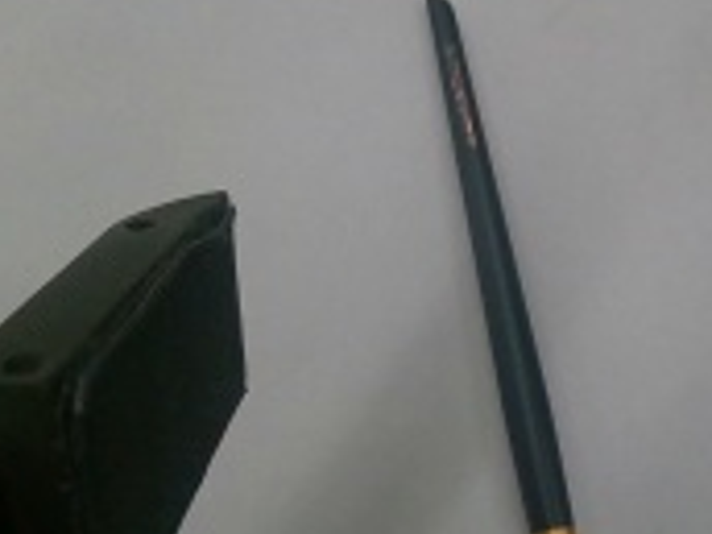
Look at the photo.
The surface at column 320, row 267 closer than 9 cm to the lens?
No
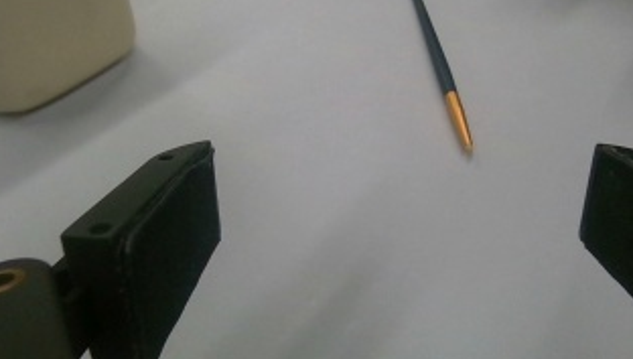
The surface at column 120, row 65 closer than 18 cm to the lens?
No
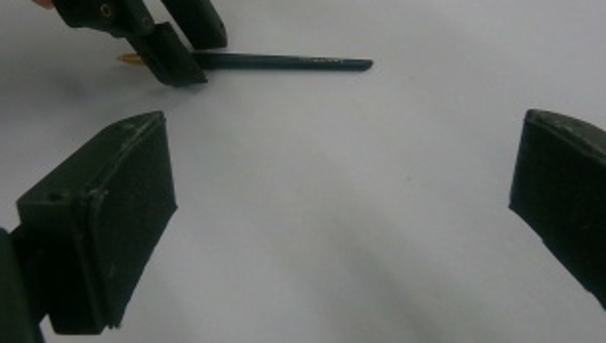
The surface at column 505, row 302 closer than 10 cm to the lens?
No
